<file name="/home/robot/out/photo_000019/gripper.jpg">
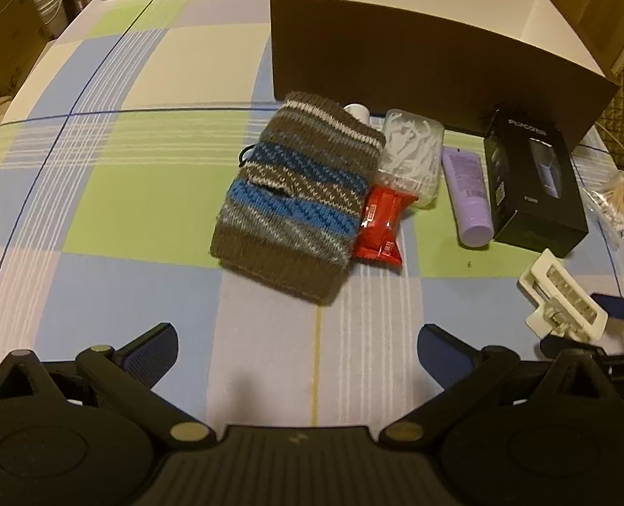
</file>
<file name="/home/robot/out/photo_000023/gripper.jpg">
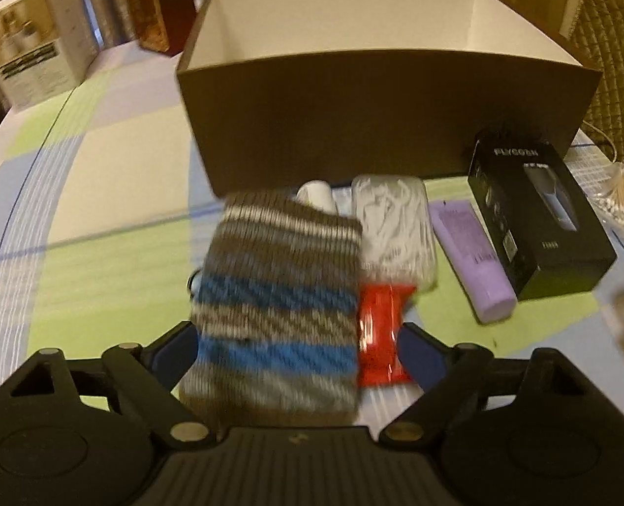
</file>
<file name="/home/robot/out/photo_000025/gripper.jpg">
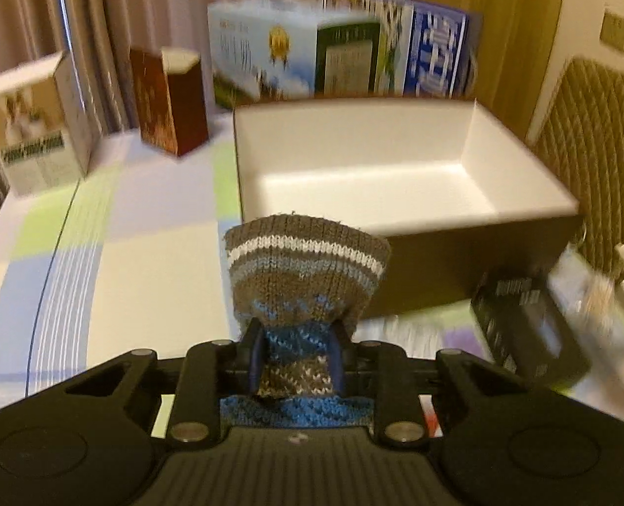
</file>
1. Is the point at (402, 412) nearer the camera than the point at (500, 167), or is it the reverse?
the point at (402, 412)
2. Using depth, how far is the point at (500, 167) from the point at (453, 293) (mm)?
215 mm
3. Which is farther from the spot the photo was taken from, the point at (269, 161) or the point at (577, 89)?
the point at (577, 89)
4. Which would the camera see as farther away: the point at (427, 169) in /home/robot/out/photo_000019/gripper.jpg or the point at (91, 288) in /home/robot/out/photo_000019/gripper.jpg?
the point at (427, 169) in /home/robot/out/photo_000019/gripper.jpg
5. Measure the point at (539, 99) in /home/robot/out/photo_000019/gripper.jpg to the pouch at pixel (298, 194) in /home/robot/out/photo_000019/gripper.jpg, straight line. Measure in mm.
255 mm
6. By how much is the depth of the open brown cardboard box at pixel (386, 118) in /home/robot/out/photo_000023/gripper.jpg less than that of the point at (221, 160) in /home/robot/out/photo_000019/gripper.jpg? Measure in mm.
66 mm
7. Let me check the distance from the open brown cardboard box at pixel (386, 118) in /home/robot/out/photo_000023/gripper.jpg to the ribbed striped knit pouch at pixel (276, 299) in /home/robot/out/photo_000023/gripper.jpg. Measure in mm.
151 mm
